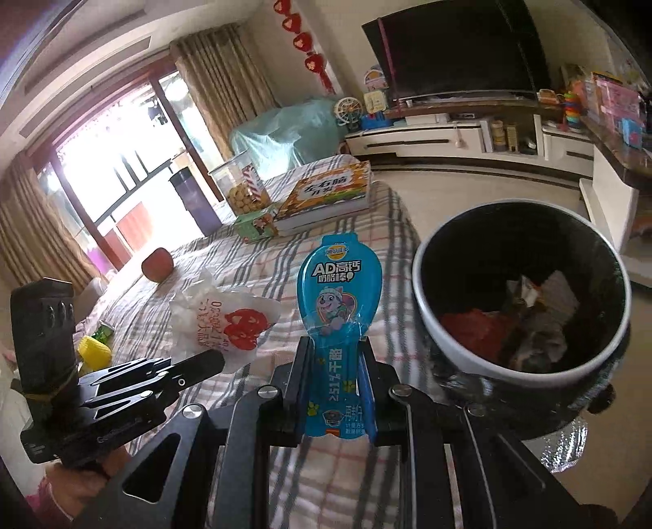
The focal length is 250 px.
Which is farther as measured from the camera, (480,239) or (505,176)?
(505,176)

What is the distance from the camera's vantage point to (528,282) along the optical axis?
0.200 m

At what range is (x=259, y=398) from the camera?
0.072 m

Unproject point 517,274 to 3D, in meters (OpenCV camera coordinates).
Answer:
(0.208, -0.006, 0.224)

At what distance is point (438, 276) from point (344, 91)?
7.346ft

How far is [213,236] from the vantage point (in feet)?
1.894

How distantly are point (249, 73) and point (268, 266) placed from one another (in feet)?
9.157

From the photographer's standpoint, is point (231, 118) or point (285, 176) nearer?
point (285, 176)

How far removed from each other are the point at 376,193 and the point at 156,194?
340.1 cm

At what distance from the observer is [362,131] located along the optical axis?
1.710m

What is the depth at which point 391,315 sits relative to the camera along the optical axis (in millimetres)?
191

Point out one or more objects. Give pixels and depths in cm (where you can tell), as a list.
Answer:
- trash bin (525,370)
- apple (156,264): 51.3 cm
- blue snack wrapper (339,293): 11.3 cm

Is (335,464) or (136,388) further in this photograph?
(335,464)

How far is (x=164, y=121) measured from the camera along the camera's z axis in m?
2.189

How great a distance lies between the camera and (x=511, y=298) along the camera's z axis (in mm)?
201

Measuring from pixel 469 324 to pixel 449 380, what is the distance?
0.258 ft

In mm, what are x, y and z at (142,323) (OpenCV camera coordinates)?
(-381, 89, 400)

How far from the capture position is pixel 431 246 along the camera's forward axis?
211 mm
